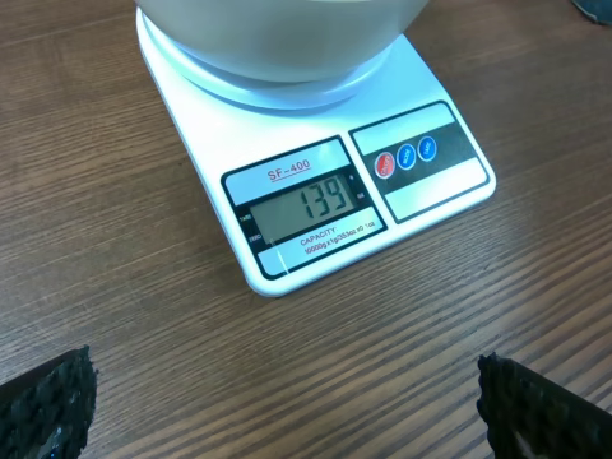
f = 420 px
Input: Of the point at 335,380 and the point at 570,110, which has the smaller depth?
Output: The point at 335,380.
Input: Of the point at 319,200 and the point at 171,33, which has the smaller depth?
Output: The point at 171,33.
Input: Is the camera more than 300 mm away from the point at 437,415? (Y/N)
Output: N.
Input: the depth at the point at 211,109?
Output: 205 mm.
